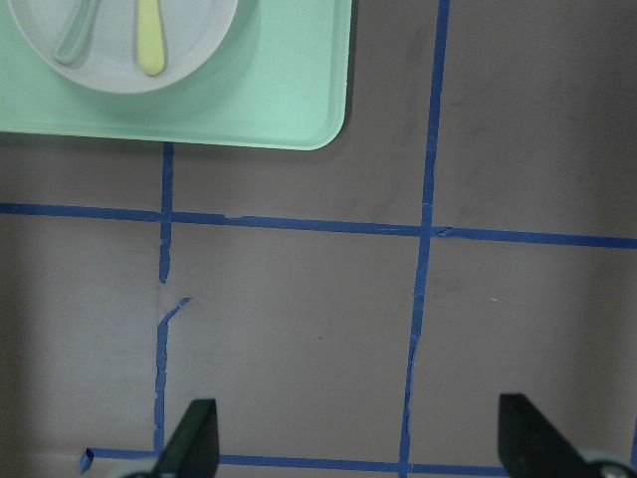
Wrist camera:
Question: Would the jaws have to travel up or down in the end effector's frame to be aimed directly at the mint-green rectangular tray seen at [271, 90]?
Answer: up

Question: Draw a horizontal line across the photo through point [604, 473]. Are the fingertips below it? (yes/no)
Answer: no

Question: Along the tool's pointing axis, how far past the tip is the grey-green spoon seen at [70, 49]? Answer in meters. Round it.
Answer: about 0.27 meters

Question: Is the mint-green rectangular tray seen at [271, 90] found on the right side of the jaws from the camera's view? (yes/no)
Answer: no

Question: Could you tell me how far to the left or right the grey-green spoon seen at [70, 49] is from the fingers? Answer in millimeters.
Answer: 236 millimeters left

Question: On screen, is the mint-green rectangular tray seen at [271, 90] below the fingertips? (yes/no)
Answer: no

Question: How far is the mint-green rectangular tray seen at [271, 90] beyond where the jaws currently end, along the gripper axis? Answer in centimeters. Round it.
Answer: about 27 centimeters

